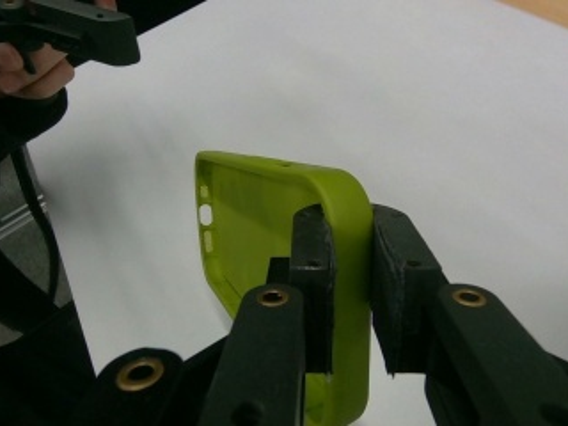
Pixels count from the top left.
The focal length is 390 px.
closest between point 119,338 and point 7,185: point 119,338
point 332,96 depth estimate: 37.4 cm
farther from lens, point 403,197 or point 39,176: point 39,176
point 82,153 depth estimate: 41.7 cm
